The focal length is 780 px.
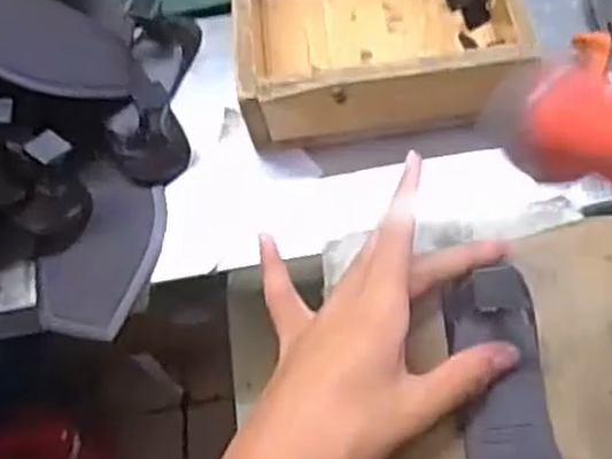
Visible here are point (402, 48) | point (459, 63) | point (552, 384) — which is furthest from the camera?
point (402, 48)

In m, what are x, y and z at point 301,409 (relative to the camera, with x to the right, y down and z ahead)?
(-0.001, 0.076, 0.344)

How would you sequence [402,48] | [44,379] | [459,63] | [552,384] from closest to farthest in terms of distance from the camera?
[552,384] → [459,63] → [402,48] → [44,379]

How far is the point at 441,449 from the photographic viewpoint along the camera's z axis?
385mm

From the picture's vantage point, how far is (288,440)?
0.338 metres

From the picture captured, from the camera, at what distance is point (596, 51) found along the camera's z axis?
484mm

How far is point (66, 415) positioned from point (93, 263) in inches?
25.48

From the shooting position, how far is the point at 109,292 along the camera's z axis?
1.570ft

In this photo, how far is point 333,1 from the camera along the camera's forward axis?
21.24 inches

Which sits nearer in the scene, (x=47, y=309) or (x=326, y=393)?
(x=326, y=393)

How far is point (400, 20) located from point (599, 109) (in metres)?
0.148

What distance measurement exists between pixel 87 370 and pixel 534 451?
819 mm

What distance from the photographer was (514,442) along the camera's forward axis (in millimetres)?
377

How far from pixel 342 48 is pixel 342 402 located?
258mm

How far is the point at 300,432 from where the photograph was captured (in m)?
0.339

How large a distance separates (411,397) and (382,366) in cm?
1.9

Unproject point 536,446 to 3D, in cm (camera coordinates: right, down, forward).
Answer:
(11.1, 10.4, 37.5)

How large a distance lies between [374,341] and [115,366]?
0.812m

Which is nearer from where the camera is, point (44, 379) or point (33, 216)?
point (33, 216)

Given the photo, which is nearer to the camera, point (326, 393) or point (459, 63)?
point (326, 393)

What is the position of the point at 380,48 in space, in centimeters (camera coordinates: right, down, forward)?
(5.0, -12.1, 51.3)

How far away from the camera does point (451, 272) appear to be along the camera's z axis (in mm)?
399

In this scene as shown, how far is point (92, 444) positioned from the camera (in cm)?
108.6
